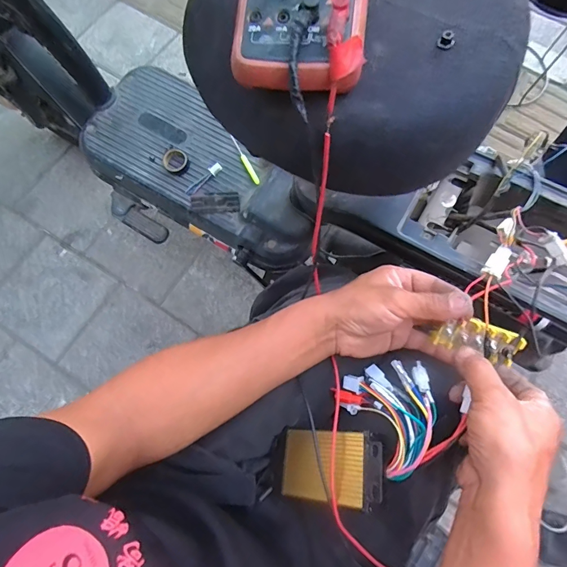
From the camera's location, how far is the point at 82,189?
0.89 metres

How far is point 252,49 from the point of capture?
249mm

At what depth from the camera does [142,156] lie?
2.194ft

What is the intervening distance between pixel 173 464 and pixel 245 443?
0.246 ft

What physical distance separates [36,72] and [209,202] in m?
0.40

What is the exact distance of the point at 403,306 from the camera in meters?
0.34

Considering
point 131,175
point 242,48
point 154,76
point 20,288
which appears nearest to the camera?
point 242,48

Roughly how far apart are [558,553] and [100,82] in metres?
1.28

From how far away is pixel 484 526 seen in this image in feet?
0.90

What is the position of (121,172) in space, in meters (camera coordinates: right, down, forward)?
(-0.284, -0.194, 0.661)

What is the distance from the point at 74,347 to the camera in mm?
858

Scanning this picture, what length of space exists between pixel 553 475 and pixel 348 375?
0.76 metres

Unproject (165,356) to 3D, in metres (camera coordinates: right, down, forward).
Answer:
(-0.112, 0.069, 0.358)

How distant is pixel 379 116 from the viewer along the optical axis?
26.2cm

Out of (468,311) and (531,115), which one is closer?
(468,311)

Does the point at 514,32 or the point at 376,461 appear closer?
the point at 514,32

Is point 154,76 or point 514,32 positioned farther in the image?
point 154,76

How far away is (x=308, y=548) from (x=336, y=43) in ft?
1.43

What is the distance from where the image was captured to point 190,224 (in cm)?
66.3

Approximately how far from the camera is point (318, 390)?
0.41m

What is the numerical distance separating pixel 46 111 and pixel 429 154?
2.970 feet

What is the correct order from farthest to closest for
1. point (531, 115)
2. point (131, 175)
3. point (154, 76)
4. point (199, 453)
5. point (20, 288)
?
point (531, 115)
point (20, 288)
point (154, 76)
point (131, 175)
point (199, 453)

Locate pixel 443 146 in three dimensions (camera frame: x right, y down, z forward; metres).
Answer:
(0.118, -0.101, 0.278)
